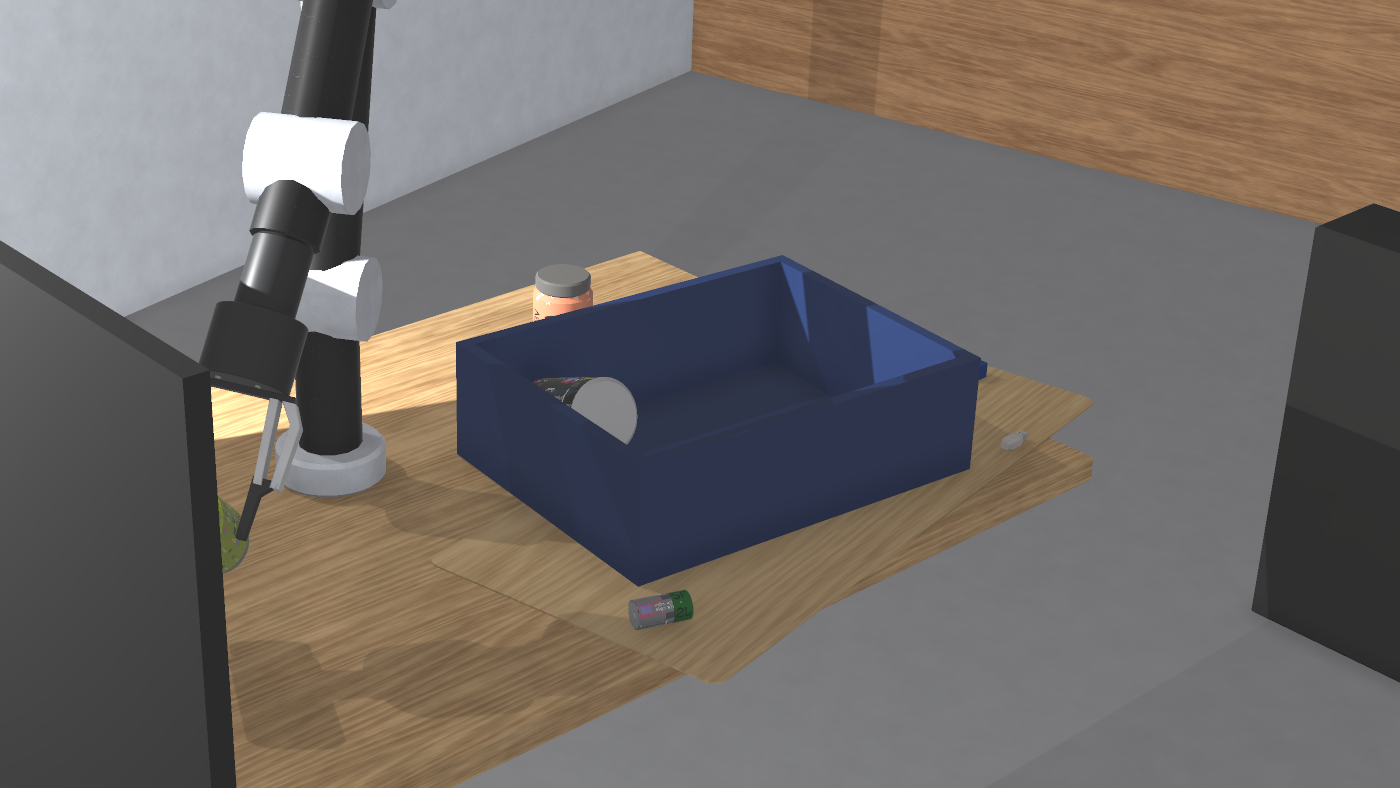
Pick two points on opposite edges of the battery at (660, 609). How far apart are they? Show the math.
Physical span ≈ 5.6 cm
Opposite edges: (629, 616), (692, 603)
Span in the image = √((692 - 629)² + (616 - 603)²) = 64 px
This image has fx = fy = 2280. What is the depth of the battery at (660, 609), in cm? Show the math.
Distance from the camera = focal length · physical span / span in the image = 2280 · 5.6 / 64 = 199.5 cm
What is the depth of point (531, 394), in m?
2.07
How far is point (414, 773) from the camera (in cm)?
174.7
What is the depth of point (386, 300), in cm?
478.6
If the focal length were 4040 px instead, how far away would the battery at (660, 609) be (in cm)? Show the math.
Distance from the camera = focal length · physical span / span in the image = 4040 · 5.6 / 64 = 353.5 cm
